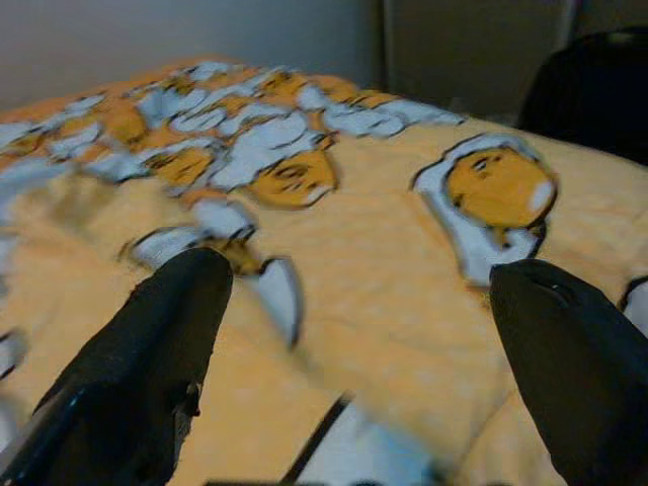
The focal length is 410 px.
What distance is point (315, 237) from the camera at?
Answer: 399 mm
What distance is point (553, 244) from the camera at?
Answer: 348 mm
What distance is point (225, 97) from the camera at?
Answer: 815 mm
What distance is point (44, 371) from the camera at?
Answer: 255 mm
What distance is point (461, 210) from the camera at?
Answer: 393 mm
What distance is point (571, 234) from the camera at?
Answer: 354 mm
